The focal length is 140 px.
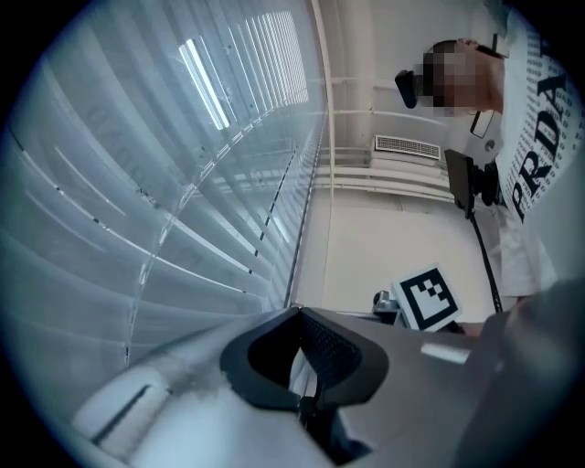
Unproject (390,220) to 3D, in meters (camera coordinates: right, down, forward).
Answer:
(1.365, -0.201, 1.715)

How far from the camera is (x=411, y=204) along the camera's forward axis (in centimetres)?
184.1

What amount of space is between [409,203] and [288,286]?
259.3 cm

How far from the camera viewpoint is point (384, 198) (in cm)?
194.7

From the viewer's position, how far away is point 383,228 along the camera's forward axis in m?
1.659

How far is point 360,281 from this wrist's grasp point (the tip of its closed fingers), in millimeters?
1501

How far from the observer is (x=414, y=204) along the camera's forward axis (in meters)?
1.837

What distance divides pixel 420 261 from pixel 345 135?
2026 millimetres

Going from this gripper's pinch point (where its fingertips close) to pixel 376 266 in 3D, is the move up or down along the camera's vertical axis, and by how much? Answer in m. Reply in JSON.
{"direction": "down", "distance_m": 0.307}

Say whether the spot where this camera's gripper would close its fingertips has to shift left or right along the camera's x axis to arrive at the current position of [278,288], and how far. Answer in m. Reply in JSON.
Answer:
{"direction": "left", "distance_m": 0.030}

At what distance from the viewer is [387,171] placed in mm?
1449

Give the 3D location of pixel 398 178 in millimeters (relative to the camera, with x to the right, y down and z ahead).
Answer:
(1409, -758, 1519)

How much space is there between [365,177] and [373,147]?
1.315 ft

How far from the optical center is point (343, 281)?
137.8 centimetres

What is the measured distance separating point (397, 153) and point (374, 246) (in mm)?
1209

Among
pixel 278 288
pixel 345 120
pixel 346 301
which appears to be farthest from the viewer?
pixel 345 120

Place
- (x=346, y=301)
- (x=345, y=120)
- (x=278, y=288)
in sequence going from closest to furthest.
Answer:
1. (x=278, y=288)
2. (x=346, y=301)
3. (x=345, y=120)

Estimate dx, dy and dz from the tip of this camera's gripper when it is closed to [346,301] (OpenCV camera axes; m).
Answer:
(0.527, 0.622, 1.164)

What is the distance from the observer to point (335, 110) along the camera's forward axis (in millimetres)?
1200

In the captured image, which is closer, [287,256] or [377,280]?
[287,256]

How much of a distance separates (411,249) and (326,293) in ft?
4.149

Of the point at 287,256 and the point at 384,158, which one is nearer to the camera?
the point at 287,256

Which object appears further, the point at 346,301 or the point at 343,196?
the point at 343,196

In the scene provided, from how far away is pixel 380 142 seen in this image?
1.280 meters

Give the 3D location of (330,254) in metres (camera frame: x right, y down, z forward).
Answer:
(0.418, 0.228, 1.553)

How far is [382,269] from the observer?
1.392 metres

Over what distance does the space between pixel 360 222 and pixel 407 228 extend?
0.715 m
